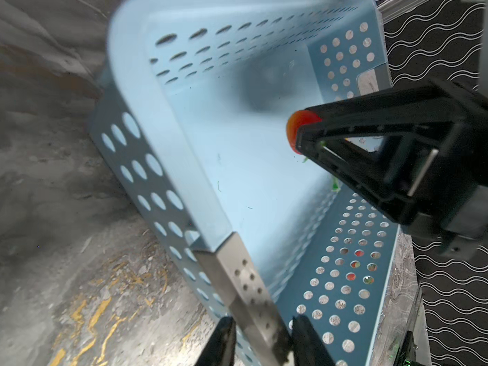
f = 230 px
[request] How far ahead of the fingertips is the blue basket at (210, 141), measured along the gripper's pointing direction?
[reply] About 10.6 centimetres.
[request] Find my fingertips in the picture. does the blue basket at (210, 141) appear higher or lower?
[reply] Higher.
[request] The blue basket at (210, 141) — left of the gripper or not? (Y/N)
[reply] Y.
